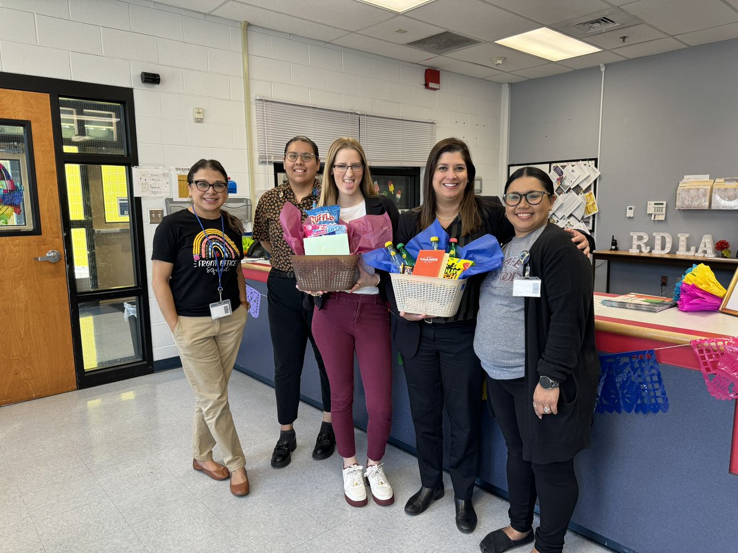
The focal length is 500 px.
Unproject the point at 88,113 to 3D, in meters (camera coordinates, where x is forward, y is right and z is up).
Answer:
(3.57, -1.99, 1.16)

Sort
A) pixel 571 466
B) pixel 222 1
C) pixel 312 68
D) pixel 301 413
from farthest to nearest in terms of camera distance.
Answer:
1. pixel 312 68
2. pixel 222 1
3. pixel 301 413
4. pixel 571 466

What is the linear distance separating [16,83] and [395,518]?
3454 mm

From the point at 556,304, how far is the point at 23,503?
2378 millimetres

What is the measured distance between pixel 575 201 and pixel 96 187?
16.1 ft

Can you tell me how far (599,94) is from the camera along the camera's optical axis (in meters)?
5.56

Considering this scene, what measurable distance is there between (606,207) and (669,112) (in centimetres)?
110

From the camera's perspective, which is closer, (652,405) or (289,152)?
(652,405)

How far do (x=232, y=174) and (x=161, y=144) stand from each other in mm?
629

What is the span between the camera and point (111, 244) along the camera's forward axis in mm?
3777

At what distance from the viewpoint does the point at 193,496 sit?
7.41 ft

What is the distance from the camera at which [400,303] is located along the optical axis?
5.82 feet

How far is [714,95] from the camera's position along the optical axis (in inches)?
187

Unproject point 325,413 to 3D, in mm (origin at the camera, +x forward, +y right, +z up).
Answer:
(2740, -240, -750)

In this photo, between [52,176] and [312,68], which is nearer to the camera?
[52,176]

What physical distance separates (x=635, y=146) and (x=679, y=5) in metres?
1.68

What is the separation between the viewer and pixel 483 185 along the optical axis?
20.7 ft

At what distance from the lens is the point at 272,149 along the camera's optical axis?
4484mm

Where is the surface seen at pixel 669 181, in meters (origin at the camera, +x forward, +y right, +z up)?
(5.10, 3.05, 0.96)

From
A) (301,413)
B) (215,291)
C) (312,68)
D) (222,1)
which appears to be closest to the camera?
(215,291)

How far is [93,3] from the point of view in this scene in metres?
3.45

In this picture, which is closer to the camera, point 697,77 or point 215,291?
point 215,291

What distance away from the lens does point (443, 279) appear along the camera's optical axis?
1.61 metres
